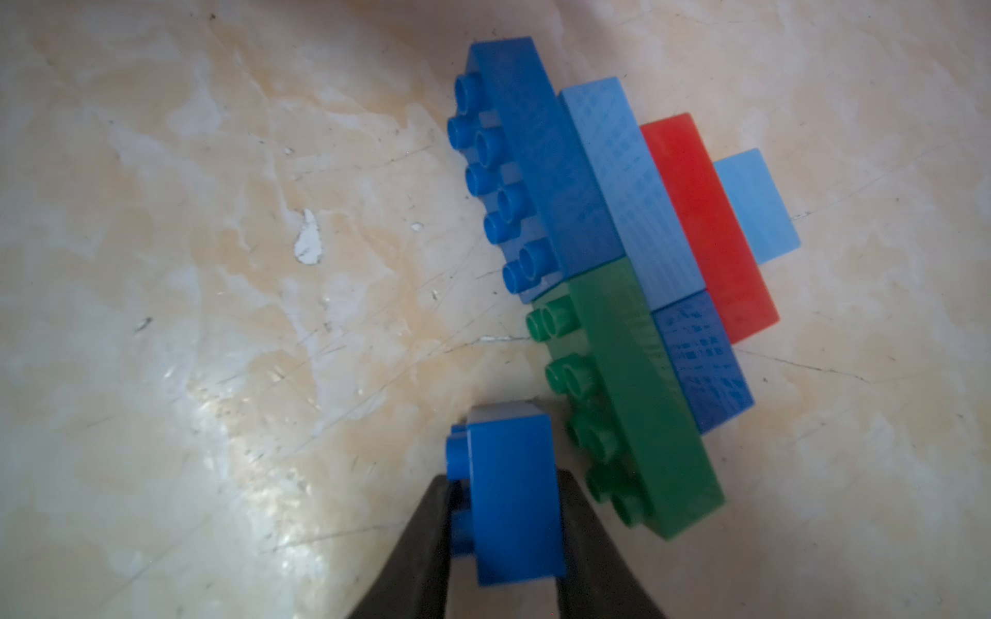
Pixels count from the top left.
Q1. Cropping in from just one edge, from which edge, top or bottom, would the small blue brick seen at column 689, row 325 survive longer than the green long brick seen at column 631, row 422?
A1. bottom

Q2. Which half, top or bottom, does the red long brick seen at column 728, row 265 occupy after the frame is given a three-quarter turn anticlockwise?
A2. bottom

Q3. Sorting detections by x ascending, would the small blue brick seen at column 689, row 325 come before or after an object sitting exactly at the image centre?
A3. after

